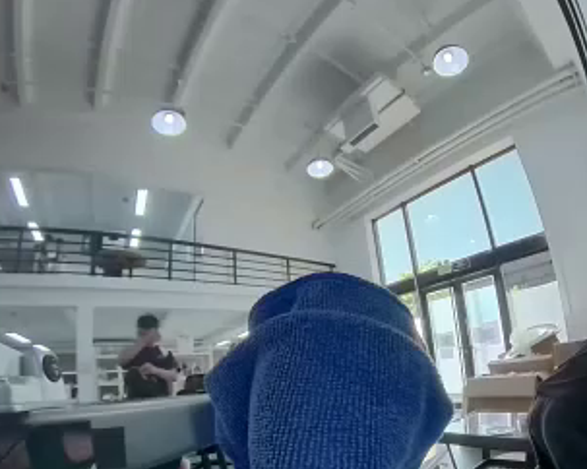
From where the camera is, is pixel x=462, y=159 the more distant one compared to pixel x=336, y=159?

No.

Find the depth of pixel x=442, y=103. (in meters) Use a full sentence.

Pixel x=442, y=103 lies at roughly 5.33 meters from the camera.

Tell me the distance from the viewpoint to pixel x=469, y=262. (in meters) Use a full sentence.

Pixel x=469, y=262 lies at roughly 4.92 meters from the camera.

